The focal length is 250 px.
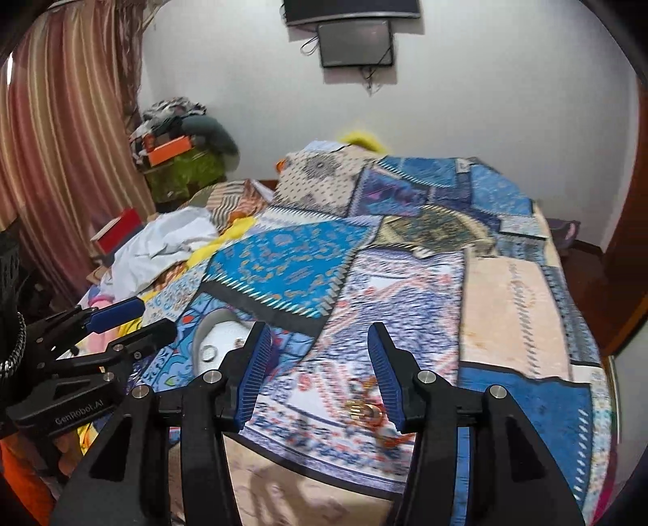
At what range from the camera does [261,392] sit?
203mm

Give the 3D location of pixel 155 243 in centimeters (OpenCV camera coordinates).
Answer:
(-54.6, -8.3, 72.7)

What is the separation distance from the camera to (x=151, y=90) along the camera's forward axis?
4.517 feet

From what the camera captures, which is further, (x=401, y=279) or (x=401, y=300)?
(x=401, y=279)

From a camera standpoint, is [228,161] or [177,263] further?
[228,161]

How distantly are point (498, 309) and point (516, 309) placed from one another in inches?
1.46

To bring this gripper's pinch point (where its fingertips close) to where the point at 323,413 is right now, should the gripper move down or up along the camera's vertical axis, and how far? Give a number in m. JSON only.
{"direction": "down", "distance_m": 0.083}

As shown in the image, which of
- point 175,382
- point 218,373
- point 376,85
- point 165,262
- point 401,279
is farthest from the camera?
point 376,85

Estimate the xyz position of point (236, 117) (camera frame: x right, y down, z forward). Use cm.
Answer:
(-55.1, -104.2, 144.5)

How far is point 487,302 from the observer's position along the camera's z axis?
0.850 feet

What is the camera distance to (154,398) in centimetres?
6.1

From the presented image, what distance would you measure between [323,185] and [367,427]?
22.75 inches

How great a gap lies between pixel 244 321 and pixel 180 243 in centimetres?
60.0

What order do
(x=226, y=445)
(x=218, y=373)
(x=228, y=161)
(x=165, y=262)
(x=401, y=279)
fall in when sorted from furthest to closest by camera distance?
(x=228, y=161) → (x=165, y=262) → (x=401, y=279) → (x=226, y=445) → (x=218, y=373)

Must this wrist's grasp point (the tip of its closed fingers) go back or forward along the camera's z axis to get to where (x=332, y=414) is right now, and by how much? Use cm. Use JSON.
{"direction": "forward", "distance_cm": 5.0}

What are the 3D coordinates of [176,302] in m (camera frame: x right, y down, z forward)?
(-0.241, 0.059, 0.383)

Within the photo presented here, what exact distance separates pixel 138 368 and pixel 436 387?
37.4cm

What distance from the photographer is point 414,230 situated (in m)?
0.450

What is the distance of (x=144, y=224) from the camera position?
1051mm

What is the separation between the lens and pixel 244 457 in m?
0.146

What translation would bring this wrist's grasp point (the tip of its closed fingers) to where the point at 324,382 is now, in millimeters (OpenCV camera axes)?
(6, 64, 76)

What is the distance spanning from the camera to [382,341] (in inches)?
4.17

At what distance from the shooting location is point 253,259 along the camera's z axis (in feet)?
1.277

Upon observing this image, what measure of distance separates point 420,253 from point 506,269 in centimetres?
14.8

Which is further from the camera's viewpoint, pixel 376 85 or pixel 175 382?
pixel 376 85

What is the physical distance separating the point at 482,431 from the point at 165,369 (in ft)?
1.090

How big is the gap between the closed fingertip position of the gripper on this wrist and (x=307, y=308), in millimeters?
197
